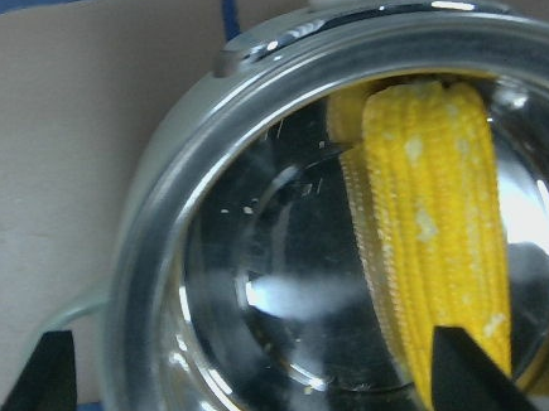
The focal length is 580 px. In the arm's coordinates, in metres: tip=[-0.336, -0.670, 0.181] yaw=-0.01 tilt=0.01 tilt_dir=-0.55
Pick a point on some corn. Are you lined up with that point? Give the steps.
Corn: at (422, 168)
Going straight down, the gripper lands at: (225, 219)
Error right in the image ~ 0.085 m
Error up in the image ~ 0.031 m
Image right, in the arm's axes = (cos(yaw), sin(yaw)) = (cos(-0.01), sin(-0.01)) = (1.000, -0.010)
Image up, in the arm's axes = (-sin(yaw), cos(yaw)) = (0.010, 1.000)
Move = error right * image right + error up * image up = 0.085 * (1.000, -0.010) + 0.031 * (0.010, 1.000) = (0.085, 0.030) m
Target = tip + move = (-0.336, -0.670) + (0.085, 0.030) = (-0.251, -0.640) m
Distance to move = sqrt(0.085**2 + 0.030**2) = 0.090 m
Lined up (within 0.02 m)? 0.090 >= 0.02, so no
